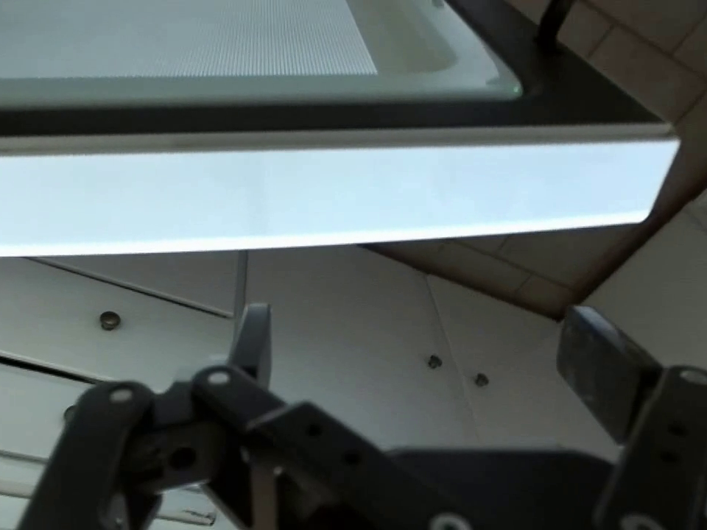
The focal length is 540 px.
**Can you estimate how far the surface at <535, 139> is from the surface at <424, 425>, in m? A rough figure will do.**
0.96 metres

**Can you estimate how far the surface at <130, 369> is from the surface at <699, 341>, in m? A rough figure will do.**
1.30 metres

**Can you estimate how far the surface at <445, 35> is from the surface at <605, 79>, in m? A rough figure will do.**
0.06 metres

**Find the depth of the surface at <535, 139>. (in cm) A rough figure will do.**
16 centimetres

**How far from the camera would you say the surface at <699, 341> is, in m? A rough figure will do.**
1.37 metres

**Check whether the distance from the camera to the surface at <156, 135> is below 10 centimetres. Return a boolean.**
False

